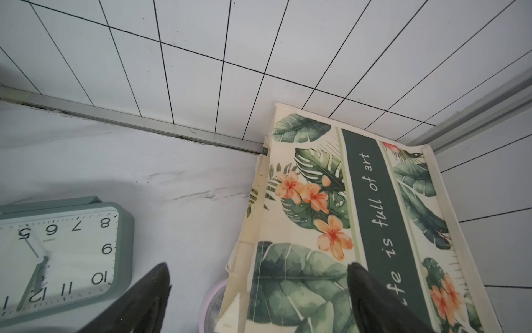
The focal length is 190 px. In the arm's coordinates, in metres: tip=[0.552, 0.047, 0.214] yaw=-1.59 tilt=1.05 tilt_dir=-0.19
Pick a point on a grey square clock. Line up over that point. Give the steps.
Grey square clock: at (67, 241)
Spot straight below the gripper: (222, 283)
Gap right in the image ≈ -0.170 m
Gap up in the image ≈ 0.033 m
Image right, in the arm's axes = (cos(yaw), sin(yaw)) = (cos(-1.59), sin(-1.59)) = (-0.019, -1.000)
Image up, in the arm's axes = (-sin(yaw), cos(yaw)) = (1.000, -0.019)
Move = gap right × image right + gap up × image up = -0.170 × (-0.019, -1.000) + 0.033 × (1.000, -0.019) = (0.036, 0.169) m
New position = tip + move = (0.552, 0.047) + (0.036, 0.169) = (0.588, 0.216) m
Distance to move = √(0.036² + 0.169²) = 0.173 m
Already lined up (within 0.02 m)? 0.173 ≥ 0.02, so no
